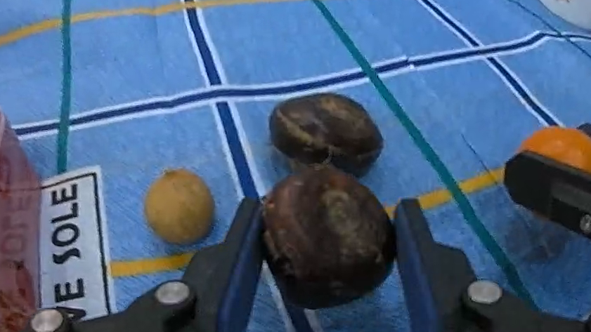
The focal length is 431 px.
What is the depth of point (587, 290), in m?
0.135
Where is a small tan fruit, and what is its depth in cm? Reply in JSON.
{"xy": [177, 205], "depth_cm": 13.5}
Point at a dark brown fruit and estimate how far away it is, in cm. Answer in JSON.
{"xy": [328, 237], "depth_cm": 10.3}
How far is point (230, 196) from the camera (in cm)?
15.8
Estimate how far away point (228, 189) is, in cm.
16.0
